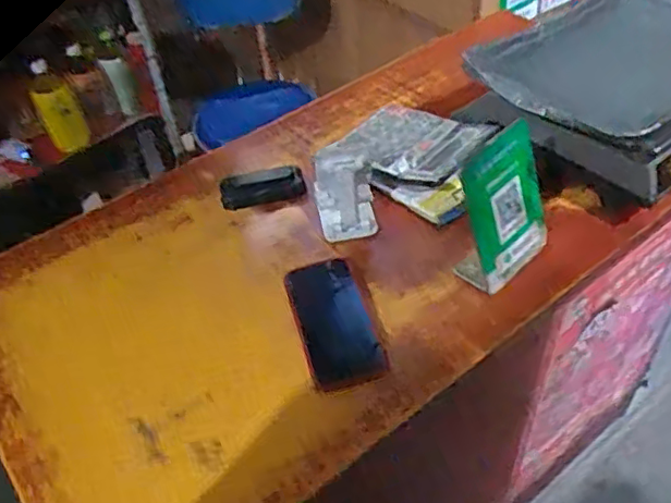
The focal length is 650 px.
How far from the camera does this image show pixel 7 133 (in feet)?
5.465

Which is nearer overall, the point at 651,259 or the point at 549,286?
the point at 549,286

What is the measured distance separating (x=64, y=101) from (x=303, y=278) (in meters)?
1.082

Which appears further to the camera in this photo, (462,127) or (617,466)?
(617,466)

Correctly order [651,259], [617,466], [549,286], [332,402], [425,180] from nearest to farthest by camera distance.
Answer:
[332,402] < [549,286] < [425,180] < [651,259] < [617,466]

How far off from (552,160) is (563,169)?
0.021m

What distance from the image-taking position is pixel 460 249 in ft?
2.494

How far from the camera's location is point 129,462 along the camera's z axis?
2.027ft

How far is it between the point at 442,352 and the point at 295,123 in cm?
48.4

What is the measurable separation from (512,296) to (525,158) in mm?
152

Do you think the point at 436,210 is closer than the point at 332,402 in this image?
No

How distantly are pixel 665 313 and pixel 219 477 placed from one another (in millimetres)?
876

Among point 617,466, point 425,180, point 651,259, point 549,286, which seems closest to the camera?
point 549,286

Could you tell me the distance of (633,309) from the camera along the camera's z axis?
1.011 metres

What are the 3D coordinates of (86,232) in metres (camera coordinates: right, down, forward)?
(-0.341, -0.026, 0.887)

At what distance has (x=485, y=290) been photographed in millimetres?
731

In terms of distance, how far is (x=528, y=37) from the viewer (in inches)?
34.22

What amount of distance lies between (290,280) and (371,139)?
23.9cm

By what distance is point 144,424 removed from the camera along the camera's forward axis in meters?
0.628

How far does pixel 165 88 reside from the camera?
186.6cm

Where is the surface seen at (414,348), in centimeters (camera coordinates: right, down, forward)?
(8.4, 10.4, 69.1)

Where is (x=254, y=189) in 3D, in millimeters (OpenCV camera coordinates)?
(-107, -81, 856)

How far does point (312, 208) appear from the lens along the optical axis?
83.0 centimetres
